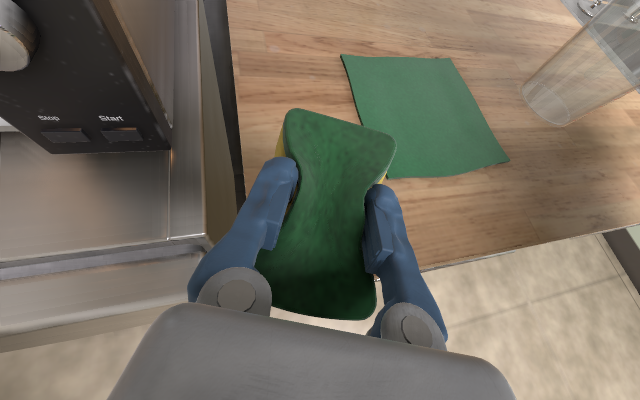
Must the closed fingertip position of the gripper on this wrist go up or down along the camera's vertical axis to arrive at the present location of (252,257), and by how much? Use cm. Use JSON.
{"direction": "down", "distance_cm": 2.2}

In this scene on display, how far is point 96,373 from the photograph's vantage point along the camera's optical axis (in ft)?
2.713

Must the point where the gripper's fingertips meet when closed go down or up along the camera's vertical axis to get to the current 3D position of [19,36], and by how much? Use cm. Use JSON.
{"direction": "up", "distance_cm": 8.6}

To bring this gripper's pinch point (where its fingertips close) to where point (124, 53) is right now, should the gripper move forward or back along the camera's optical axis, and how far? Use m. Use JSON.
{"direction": "forward", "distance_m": 0.059}

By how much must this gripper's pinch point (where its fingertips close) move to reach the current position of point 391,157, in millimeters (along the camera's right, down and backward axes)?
(32, -17, -2)

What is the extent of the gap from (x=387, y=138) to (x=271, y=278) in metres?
0.090

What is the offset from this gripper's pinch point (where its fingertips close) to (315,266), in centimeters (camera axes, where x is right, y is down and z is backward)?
(-0.6, 3.4, 1.6)

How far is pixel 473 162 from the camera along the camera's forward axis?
1.054 ft

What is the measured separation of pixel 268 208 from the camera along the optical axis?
90 millimetres

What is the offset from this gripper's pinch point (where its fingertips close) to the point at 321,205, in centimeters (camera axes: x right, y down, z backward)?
(-0.4, 0.7, 0.7)

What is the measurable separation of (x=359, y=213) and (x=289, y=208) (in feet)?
0.104

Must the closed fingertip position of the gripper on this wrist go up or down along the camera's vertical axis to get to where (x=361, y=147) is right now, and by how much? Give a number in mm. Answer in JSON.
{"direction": "up", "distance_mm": 23}

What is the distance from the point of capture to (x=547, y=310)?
1.330 meters

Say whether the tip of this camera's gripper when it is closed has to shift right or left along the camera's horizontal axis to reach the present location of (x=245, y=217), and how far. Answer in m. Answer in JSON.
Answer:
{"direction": "left", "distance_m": 0.030}

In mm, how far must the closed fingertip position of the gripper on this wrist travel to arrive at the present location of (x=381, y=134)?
42

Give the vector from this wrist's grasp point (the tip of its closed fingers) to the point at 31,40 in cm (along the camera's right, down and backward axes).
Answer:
(-17.4, -8.9, -2.1)

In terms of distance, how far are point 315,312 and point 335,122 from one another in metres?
0.093

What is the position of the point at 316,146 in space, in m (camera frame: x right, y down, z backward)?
(-0.002, -0.027, -0.123)

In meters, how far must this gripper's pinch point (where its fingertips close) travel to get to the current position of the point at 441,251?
0.198

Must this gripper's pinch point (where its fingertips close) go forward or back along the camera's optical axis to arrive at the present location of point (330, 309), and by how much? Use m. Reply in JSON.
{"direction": "back", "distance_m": 0.020}
